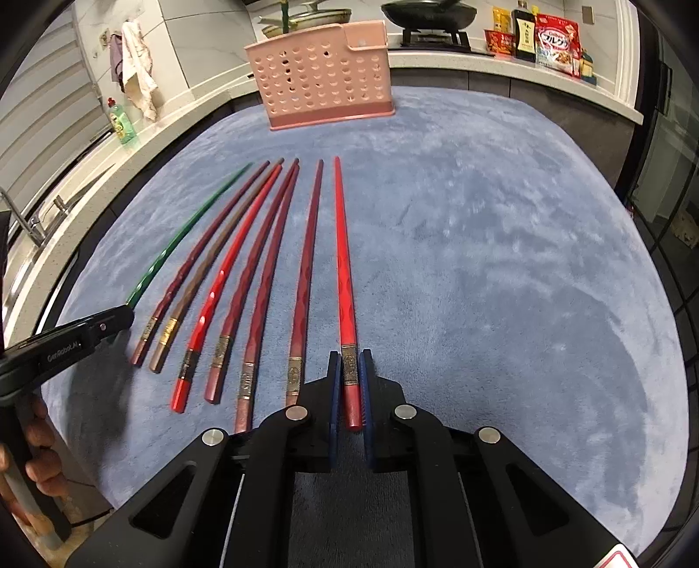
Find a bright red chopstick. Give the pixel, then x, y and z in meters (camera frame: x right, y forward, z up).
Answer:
[343,244], at (-0.005, 0.172, 0.032)

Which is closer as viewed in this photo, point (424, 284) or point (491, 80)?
point (424, 284)

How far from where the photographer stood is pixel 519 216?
16.9 cm

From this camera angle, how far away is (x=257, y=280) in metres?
0.170

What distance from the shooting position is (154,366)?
0.138 metres

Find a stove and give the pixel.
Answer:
(435, 41)

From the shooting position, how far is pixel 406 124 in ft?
0.924

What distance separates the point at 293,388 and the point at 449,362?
77 millimetres

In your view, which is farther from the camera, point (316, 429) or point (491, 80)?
point (491, 80)

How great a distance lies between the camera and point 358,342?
0.136 metres

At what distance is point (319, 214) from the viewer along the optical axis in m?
0.197

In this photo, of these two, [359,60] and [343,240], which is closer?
[343,240]

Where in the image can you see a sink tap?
[26, 226]

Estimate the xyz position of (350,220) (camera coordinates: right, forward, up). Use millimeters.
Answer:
(-1, 188, 52)

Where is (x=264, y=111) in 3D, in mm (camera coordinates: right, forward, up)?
(-173, 429, 363)

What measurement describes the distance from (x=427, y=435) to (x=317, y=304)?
0.102m

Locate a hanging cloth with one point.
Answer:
(135, 65)

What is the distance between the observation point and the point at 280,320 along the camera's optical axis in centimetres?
15.0

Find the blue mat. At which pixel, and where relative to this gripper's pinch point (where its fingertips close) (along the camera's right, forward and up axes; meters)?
[480,261], offset (0.078, 0.022, 0.056)

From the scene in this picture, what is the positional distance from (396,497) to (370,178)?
0.731 ft

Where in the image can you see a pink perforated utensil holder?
[323,83]

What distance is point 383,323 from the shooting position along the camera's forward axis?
0.140m

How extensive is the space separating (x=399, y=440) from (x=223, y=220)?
22.2 cm
